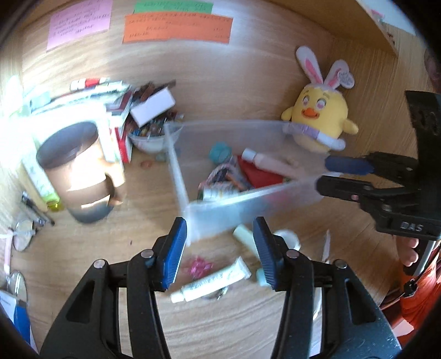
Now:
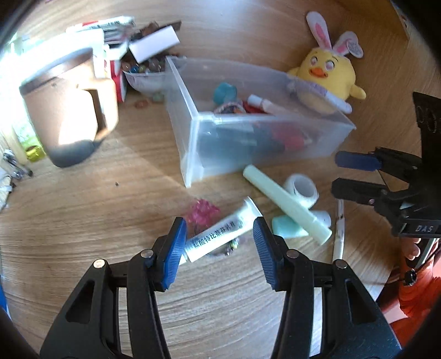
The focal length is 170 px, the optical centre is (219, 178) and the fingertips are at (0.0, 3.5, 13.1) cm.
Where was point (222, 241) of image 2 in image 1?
[215, 287]
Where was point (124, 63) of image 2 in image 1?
[127, 124]
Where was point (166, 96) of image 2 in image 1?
[167, 157]
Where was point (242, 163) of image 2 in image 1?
[232, 224]
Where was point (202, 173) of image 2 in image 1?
[199, 235]
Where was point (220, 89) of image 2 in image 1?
[215, 149]
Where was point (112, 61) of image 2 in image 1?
[116, 128]
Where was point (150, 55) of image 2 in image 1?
[150, 118]
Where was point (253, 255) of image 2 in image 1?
[240, 297]
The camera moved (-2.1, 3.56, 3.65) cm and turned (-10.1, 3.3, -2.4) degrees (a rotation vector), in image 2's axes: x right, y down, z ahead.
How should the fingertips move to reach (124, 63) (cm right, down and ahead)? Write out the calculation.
Same point in image 1: (127, 124)
Lens distortion: too large to triangulate
Estimated depth ≈ 18.6 cm
Right of the camera ≈ -14.8 cm
Down from the camera ≈ -17.8 cm
From the fingertips = (right, down, depth) - fingertips = (-14.8, -17.8, 18.6) - (0.0, 3.5, 13.1) = (-14.8, -21.3, 5.5) cm
Between the fingers? no
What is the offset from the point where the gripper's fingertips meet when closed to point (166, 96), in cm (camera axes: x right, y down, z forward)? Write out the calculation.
Same point in image 1: (167, 157)
Lens distortion: too large to triangulate
Estimated depth ≈ 21.2 cm
Right of the camera ≈ -7.5 cm
Down from the camera ≈ -11.5 cm
From the fingertips = (right, down, depth) - fingertips = (-7.5, -11.5, 21.2) - (0.0, 3.5, 13.1) = (-7.5, -15.0, 8.1) cm
Between the fingers? no
